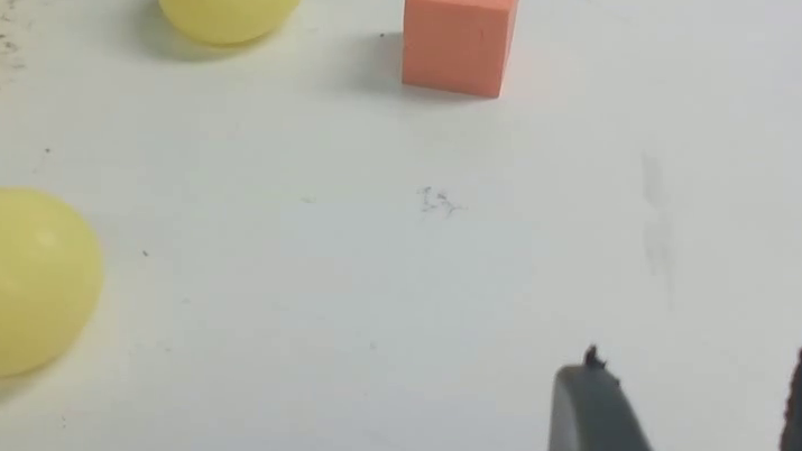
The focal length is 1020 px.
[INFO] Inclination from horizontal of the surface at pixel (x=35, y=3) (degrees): 0°
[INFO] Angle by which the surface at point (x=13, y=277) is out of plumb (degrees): 49°
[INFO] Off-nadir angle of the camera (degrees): 44°
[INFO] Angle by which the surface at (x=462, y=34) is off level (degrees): 89°
